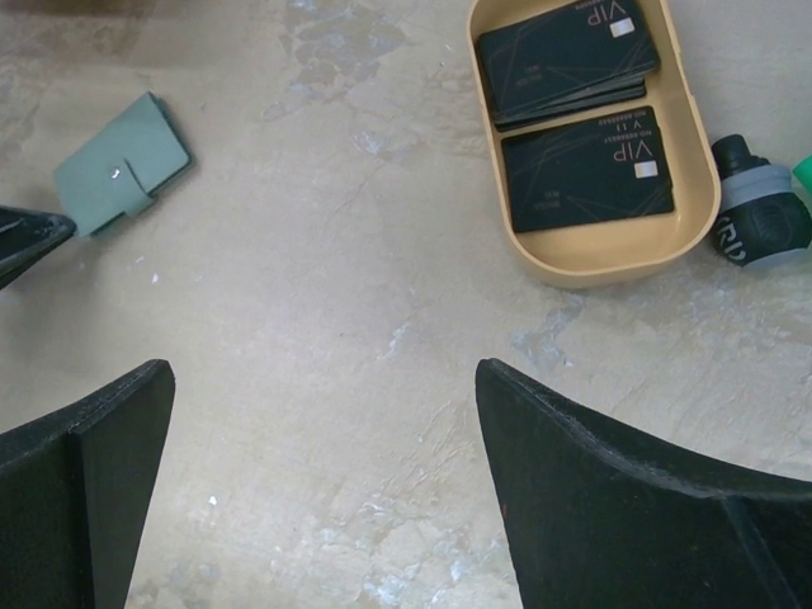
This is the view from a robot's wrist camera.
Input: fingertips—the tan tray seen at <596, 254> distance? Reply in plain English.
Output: The Euclidean distance from the gripper fingertips to the tan tray seen at <596, 254> is 22.8 cm.
